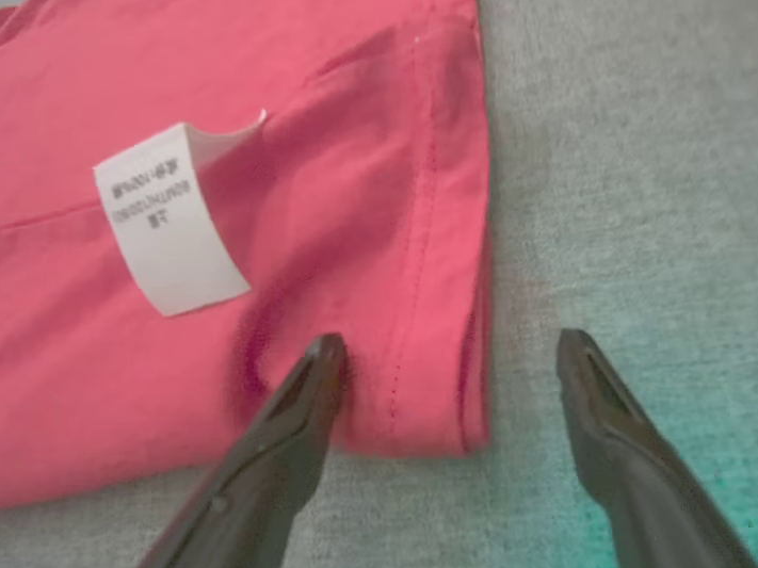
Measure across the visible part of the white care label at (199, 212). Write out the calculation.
True span ≈ 3.5 cm
Endpoints: (174, 126), (225, 299)
Span in pixels = √((225 − 174)² + (299 − 126)²) = 180 px
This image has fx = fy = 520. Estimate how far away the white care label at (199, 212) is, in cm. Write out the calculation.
Depth = focal length × true span ÷ span in pixels = 520 × 3.5 ÷ 180 = 10.1 cm
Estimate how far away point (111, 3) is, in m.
0.21
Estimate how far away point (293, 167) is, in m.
0.13
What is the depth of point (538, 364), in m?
0.11
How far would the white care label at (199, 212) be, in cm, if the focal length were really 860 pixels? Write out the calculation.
Depth = focal length × true span ÷ span in pixels = 860 × 3.5 ÷ 180 = 16.7 cm
